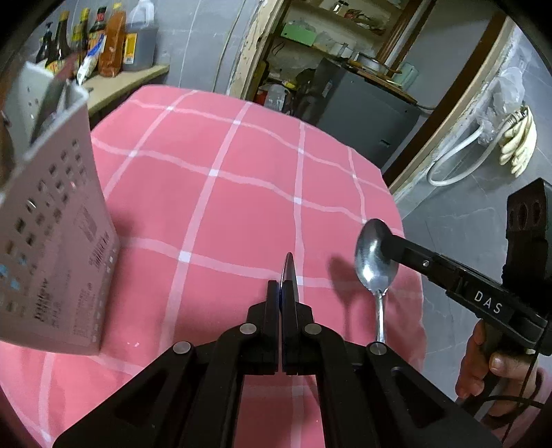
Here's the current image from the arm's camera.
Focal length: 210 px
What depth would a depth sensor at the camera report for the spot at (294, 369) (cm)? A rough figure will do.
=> 7
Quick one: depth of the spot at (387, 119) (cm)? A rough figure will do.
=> 84
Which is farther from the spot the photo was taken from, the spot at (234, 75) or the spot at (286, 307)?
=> spot at (234, 75)
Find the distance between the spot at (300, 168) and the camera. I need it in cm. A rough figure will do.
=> 29
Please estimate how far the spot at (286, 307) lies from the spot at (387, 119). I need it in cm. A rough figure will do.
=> 110
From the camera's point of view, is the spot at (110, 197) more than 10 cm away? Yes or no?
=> yes
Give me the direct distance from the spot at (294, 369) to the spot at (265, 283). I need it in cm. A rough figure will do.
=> 12
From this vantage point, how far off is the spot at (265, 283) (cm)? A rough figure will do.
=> 18
